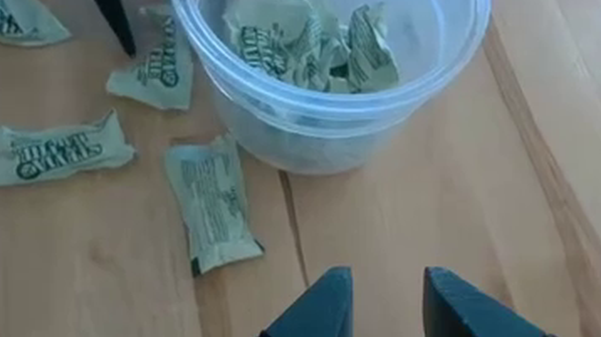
Question: Tell me the distance between the camera and the small translucent white cup at (326, 29). In mm, please.
Answer: ~215 millimetres

Question: Tell me the distance between the camera and the point at (175, 188). In mm, please.
Answer: ~234 millimetres

Question: Tell me the distance between the camera and the point at (67, 19). In mm, please.
Answer: ~264 millimetres

Question: Tell me the distance between the camera and the point at (494, 292). In mm, please.
Answer: ~228 millimetres

Question: Tell me the distance between the camera and the point at (460, 207). In mm, please.
Answer: ~243 millimetres

